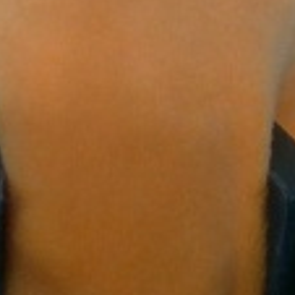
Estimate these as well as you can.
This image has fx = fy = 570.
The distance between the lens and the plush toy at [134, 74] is 80mm.
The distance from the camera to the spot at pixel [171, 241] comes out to 83mm.
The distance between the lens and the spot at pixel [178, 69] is 81mm.
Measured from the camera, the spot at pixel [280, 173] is 88mm away.
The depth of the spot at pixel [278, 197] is 84mm.
